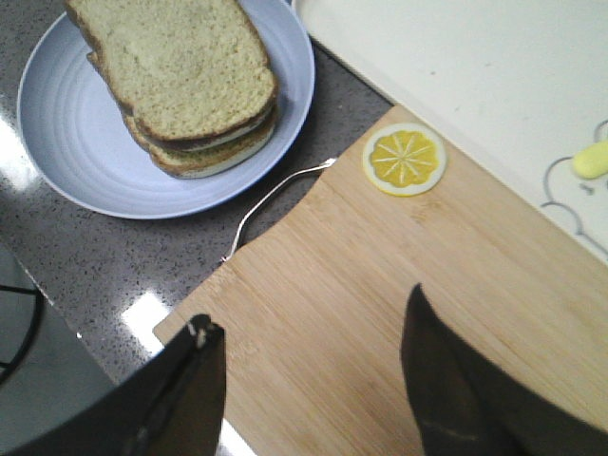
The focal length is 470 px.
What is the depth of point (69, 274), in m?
0.34
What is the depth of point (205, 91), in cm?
32.2
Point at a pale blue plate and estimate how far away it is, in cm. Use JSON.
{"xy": [79, 142], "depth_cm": 37.0}
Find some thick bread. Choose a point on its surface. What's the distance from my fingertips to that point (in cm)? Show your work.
Where the fingertips would meet: at (313, 345), depth: about 11.7 cm
Thick bread: at (184, 64), depth: about 32.7 cm
Ahead = object depth - fingertip depth = 32.7 - 11.7 = 21.0 cm
Right of the fingertips: about -8.4 cm
Down from the fingertips: about -13.8 cm
Total distance = sqrt(ahead^2 + right^2 + down^2) = sqrt(21.0^2 + (-8.4)^2 + (-13.8)^2) = 26.5 cm
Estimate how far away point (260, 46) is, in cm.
33.8
